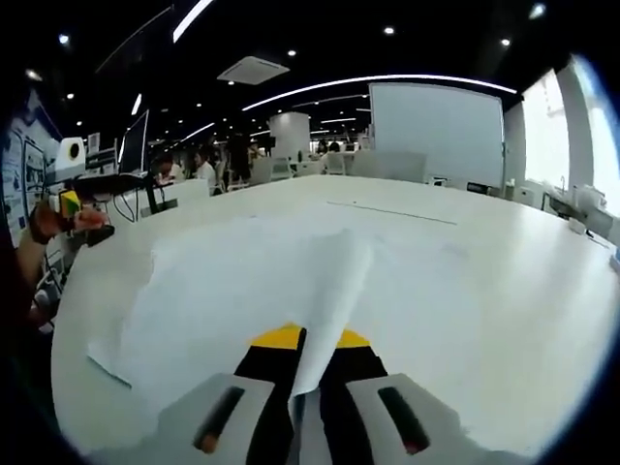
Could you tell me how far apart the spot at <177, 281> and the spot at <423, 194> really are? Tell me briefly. 28.3 in
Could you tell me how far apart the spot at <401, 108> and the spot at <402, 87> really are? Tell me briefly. 5.8 in
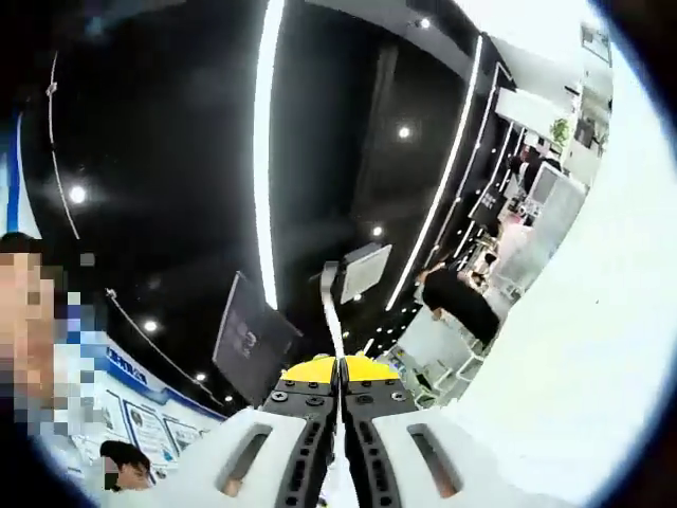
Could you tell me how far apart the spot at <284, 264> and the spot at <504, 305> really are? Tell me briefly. 128.2 in
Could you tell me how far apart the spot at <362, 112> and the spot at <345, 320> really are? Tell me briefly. 157.4 in
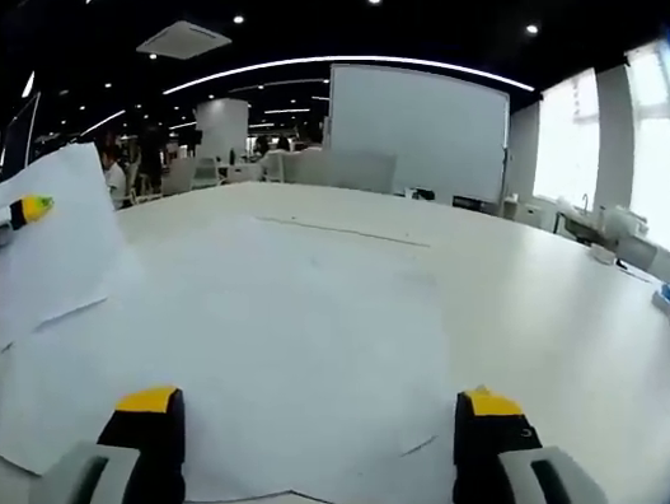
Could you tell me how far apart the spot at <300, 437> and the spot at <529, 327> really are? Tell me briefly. 8.7 in
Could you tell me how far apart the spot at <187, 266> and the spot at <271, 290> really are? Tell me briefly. 4.3 in
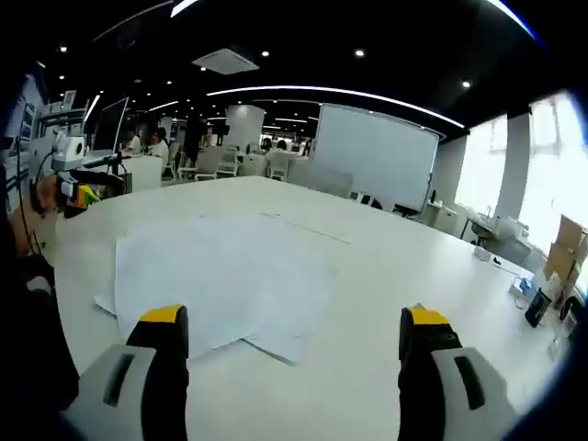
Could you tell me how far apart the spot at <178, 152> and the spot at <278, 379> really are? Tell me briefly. 121.4 in
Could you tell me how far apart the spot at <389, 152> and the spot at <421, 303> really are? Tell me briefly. 47.6 in
